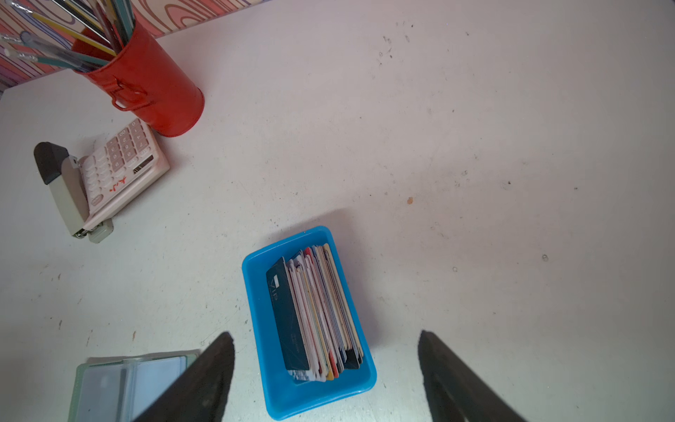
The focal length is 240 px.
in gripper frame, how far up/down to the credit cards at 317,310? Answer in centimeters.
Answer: Move the gripper 7.7 centimeters down.
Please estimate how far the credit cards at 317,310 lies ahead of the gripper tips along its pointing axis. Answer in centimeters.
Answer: 8.4 centimeters forward.
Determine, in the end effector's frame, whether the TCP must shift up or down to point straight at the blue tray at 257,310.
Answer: Go down.
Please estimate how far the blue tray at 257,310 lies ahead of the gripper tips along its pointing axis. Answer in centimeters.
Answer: 9.8 centimeters forward.
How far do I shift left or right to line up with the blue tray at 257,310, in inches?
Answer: From here, 2.3 inches to the left.
